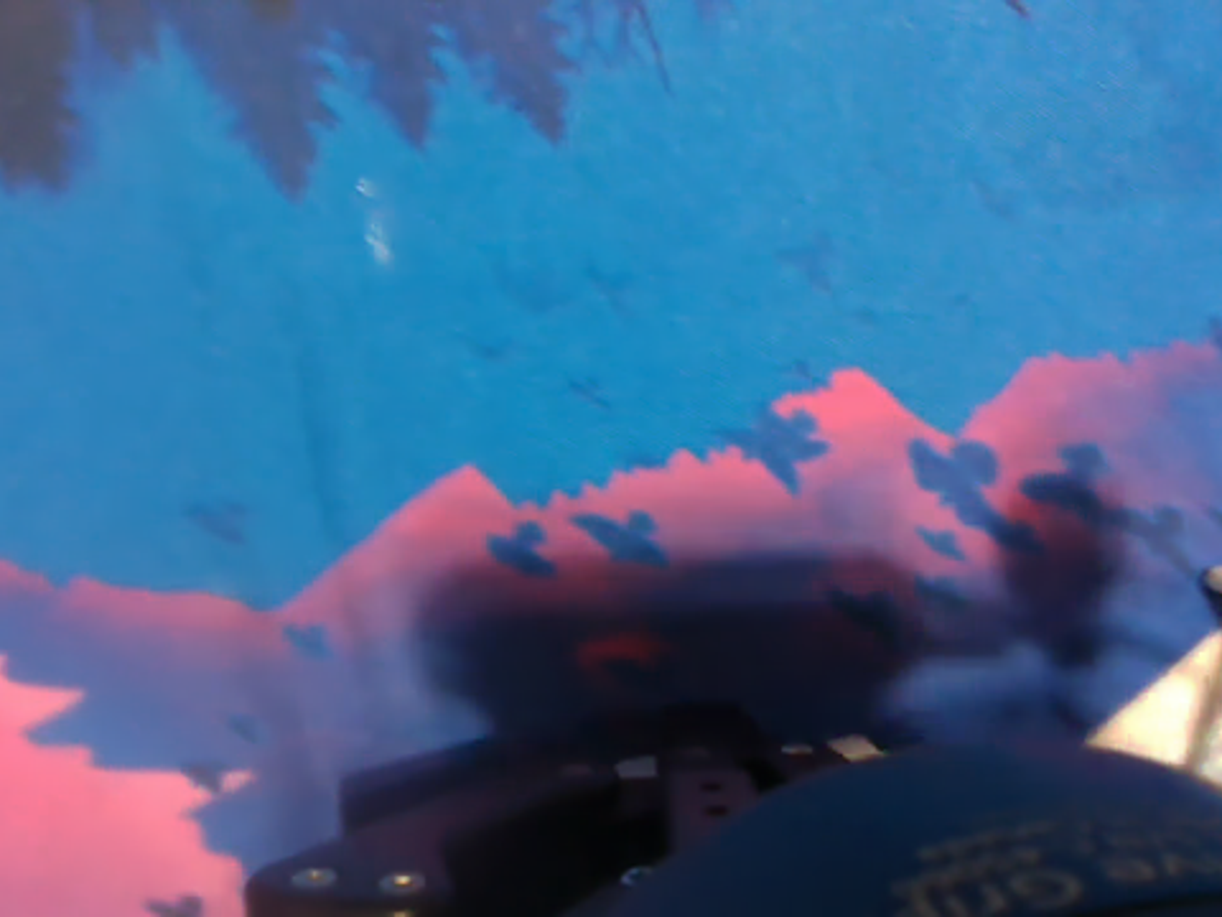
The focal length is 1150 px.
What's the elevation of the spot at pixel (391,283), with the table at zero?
It's 0.0 cm up.
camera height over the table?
The camera is at 21.5 cm.
